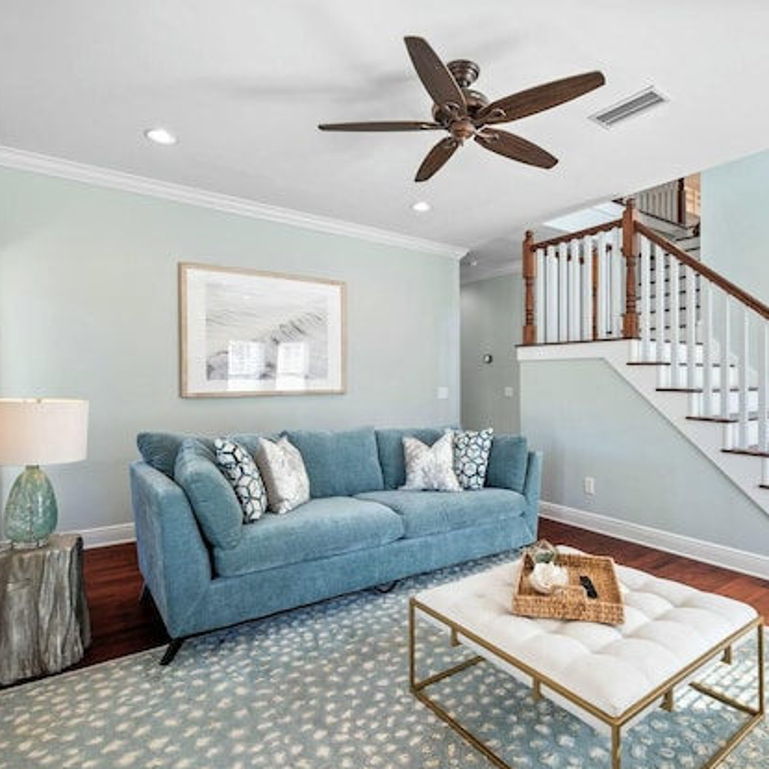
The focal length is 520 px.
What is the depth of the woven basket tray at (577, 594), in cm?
165.2
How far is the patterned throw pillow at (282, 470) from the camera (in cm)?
271.7
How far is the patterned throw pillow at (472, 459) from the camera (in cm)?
336.3
